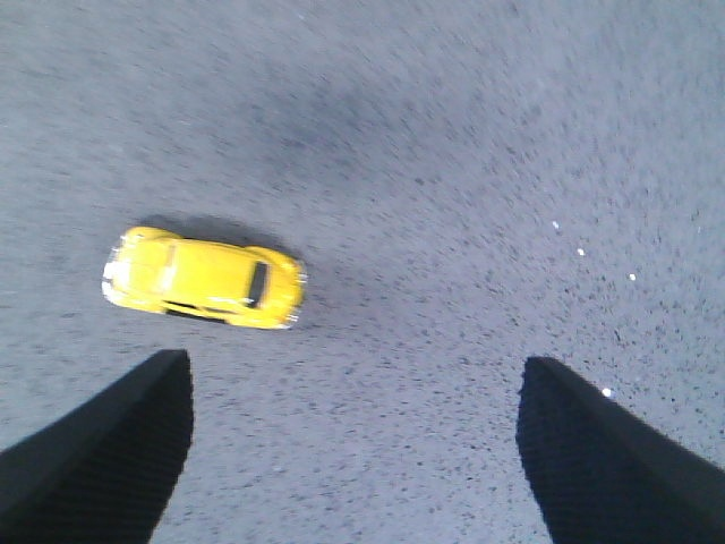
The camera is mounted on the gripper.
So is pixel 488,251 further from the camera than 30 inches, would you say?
no
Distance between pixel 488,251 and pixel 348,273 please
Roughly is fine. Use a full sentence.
The distance of pixel 488,251 from pixel 348,273 is about 3 inches.
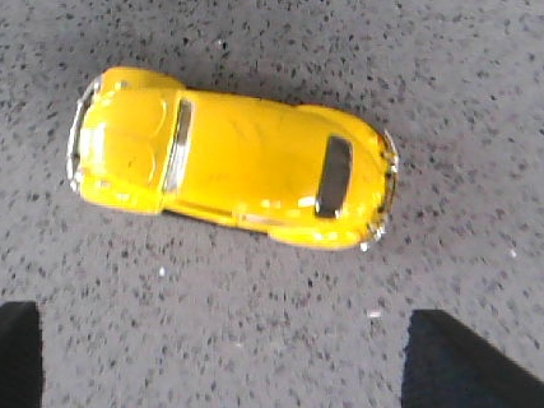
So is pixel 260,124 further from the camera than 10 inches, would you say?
no
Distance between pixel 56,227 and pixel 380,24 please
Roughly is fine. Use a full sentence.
The distance of pixel 56,227 from pixel 380,24 is about 6 inches.
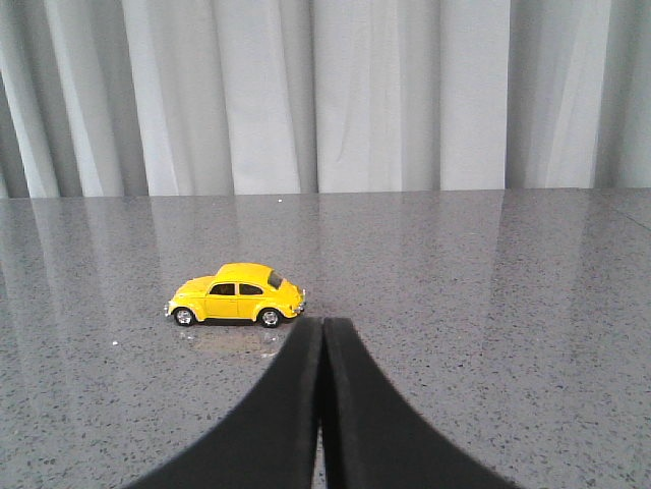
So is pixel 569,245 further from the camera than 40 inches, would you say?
no
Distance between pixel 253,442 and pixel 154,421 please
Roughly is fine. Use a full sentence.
The distance of pixel 253,442 from pixel 154,421 is about 10 inches.
